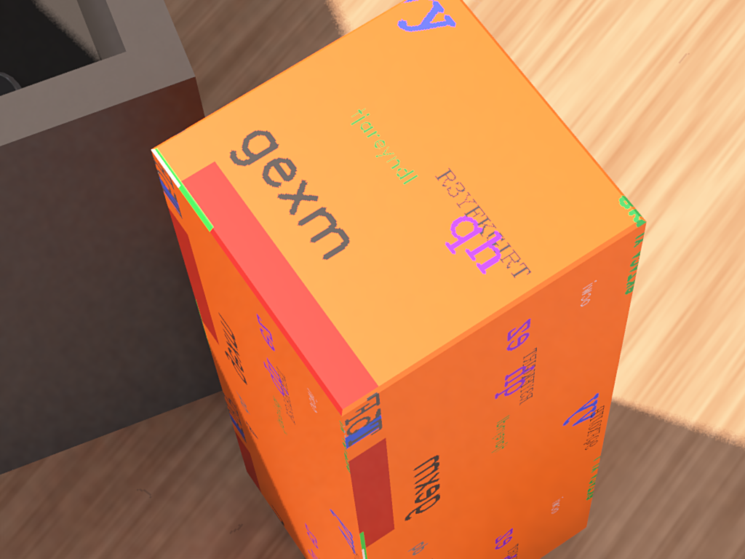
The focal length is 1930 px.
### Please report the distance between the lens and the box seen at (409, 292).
36.7 cm

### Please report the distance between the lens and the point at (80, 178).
43.6 cm

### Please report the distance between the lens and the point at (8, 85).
60.4 cm

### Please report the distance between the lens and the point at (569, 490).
50.2 cm

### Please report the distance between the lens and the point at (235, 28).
62.3 cm

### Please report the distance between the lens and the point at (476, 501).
45.7 cm

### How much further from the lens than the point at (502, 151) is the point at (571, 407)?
6.4 cm

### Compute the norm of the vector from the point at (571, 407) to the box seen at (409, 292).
8.9 cm

